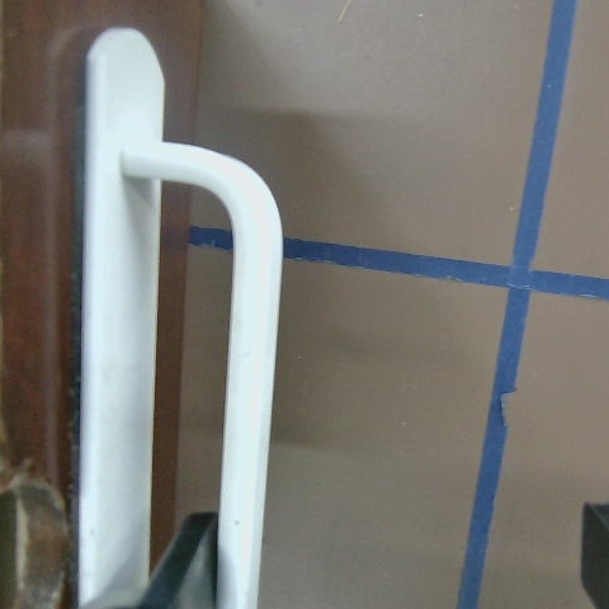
[request] left/right + up/down from the gripper axis to the white bar handle at (128, 159)
Give it in cm. Count right and down as positive.
[reply] -6.3, -9.4
[request] the depth at the white bar handle at (128, 159) in cm?
[reply] 13.3
